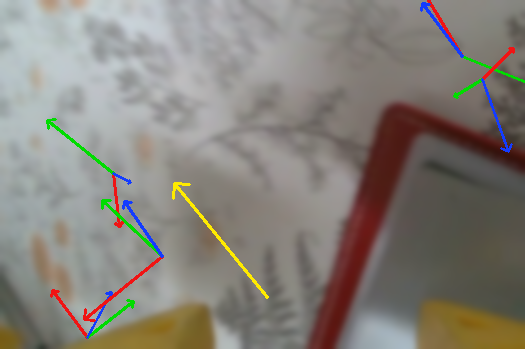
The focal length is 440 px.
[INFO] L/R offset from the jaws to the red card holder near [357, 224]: Right: 1.4 cm
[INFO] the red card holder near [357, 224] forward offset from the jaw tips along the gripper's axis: 4.3 cm
